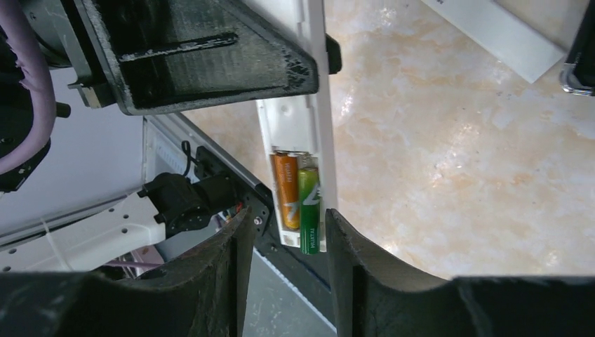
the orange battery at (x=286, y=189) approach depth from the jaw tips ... 0.9 centimetres
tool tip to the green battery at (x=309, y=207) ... 1.0 centimetres
